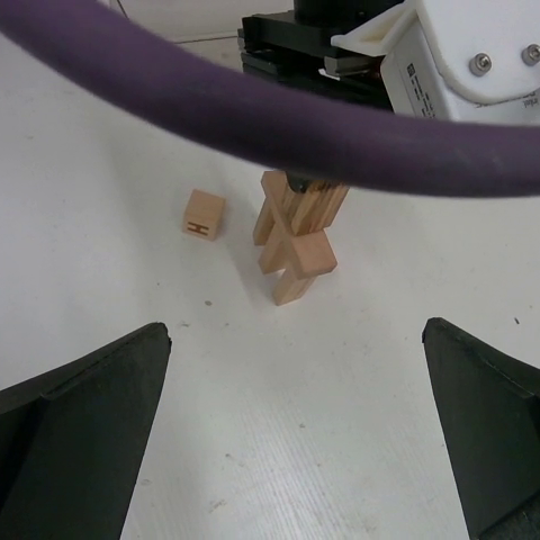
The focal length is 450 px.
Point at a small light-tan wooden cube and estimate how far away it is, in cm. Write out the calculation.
Location: (205, 207)
Opposite edges: (196, 236), (210, 193)
Size in pixels = sqrt((210 - 196)^2 + (236 - 193)^2) = 45 px
True size ≈ 4.0 cm
Distance = focal length * true size / size in pixels = 450 * 4.0 / 45 = 40.0 cm
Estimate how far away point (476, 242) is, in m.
0.50
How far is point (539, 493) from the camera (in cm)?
7.5
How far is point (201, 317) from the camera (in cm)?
37.4
